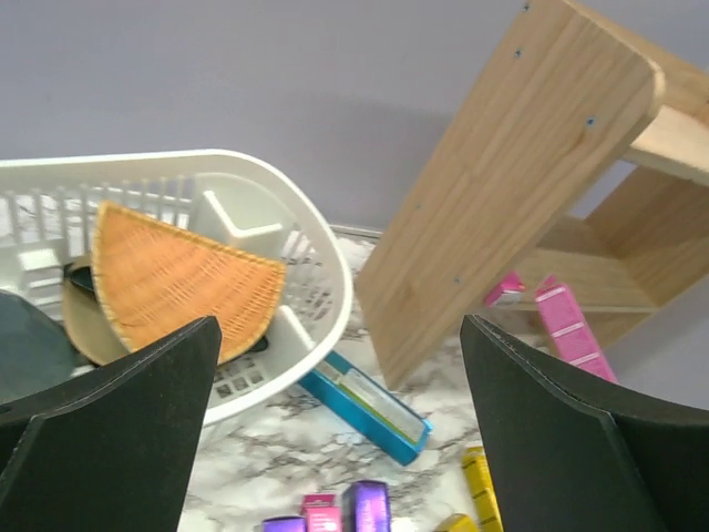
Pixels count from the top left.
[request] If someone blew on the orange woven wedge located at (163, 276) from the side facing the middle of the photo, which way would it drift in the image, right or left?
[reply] Left
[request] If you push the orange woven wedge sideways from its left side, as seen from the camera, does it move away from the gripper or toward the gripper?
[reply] Toward the gripper
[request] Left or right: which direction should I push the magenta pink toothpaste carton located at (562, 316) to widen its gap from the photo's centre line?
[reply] Right
